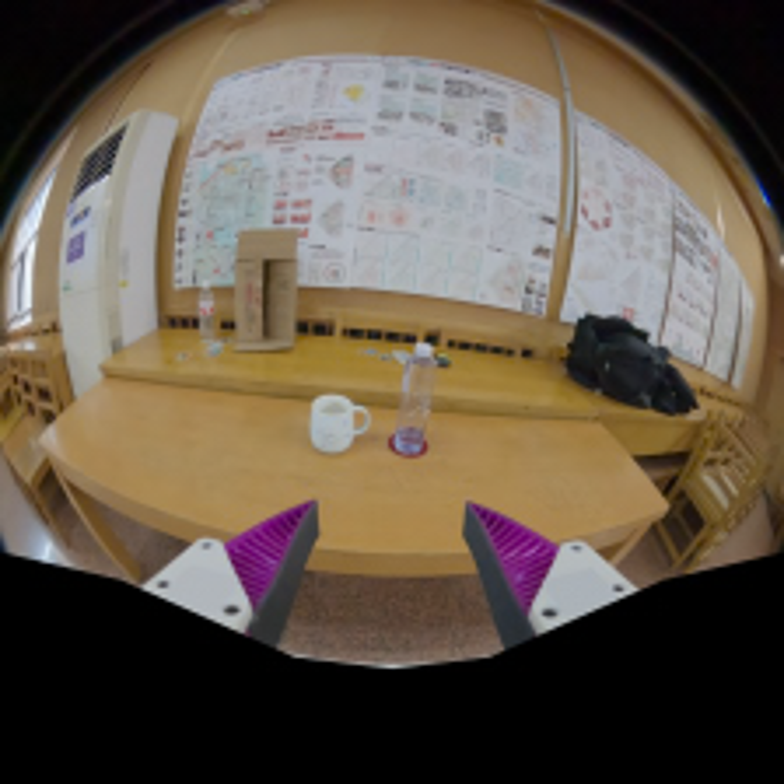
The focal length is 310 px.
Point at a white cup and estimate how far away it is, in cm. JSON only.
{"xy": [334, 432], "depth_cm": 58.4}
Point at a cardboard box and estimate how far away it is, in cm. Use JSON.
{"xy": [264, 267], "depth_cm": 91.4}
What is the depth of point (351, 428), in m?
0.61
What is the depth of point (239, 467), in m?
0.53
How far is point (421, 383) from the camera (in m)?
0.58
